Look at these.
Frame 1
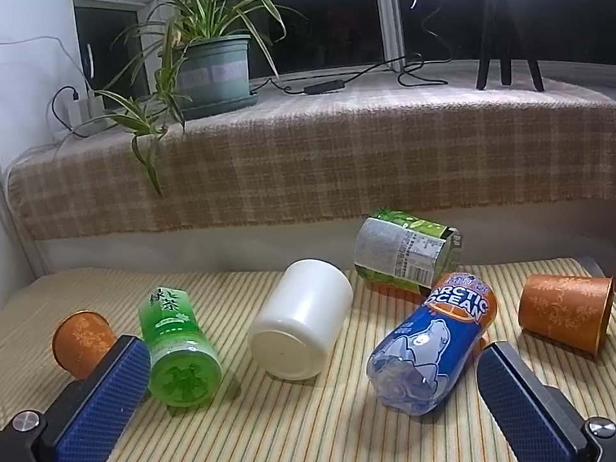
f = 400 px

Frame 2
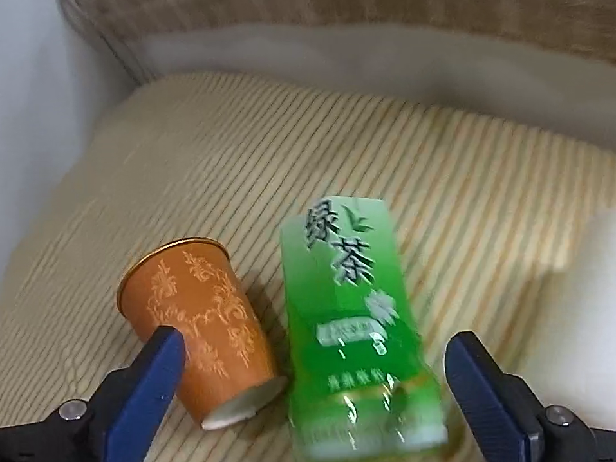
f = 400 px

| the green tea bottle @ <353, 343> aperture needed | 5.4cm |
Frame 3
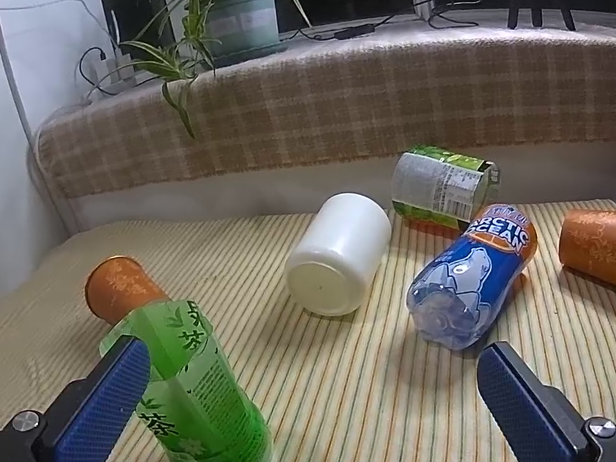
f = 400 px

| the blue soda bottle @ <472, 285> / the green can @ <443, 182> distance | 14.9cm |
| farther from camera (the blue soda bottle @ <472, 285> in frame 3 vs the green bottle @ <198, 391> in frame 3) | The blue soda bottle |
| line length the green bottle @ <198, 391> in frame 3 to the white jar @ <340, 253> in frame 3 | 16.8cm |
